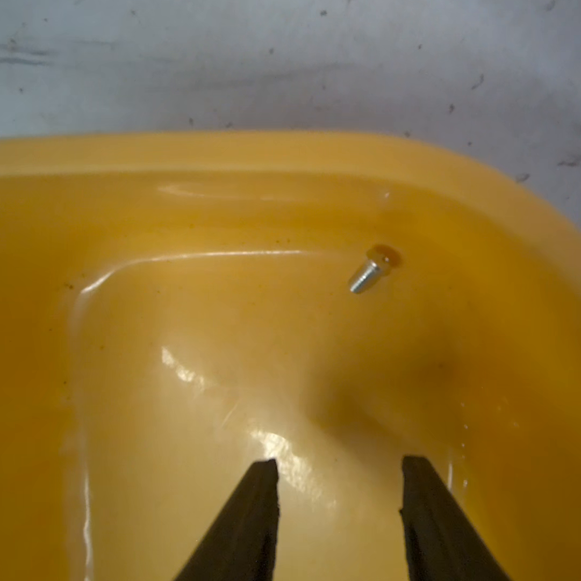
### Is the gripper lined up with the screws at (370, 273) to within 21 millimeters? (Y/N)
N.

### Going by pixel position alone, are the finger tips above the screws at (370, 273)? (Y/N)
N.

